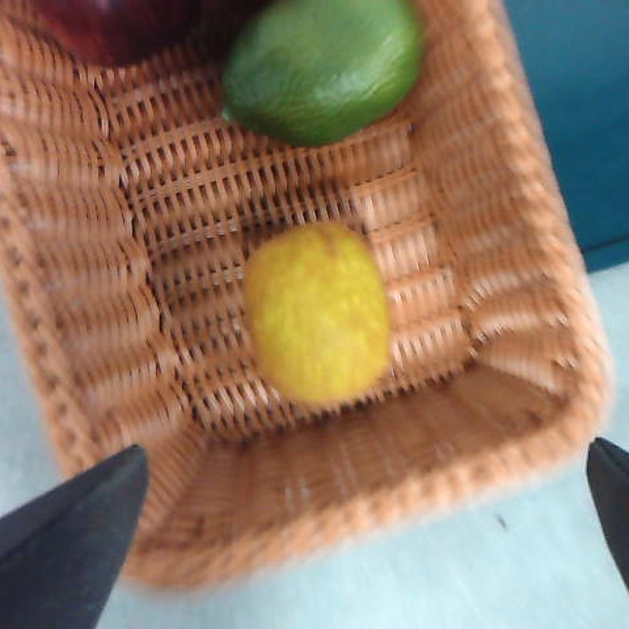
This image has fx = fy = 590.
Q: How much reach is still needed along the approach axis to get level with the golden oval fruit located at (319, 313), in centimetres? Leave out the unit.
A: 10
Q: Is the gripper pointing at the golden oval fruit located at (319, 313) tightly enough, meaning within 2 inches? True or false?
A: True.
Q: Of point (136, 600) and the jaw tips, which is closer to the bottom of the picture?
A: Point (136, 600).
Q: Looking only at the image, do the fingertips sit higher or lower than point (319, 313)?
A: Lower.
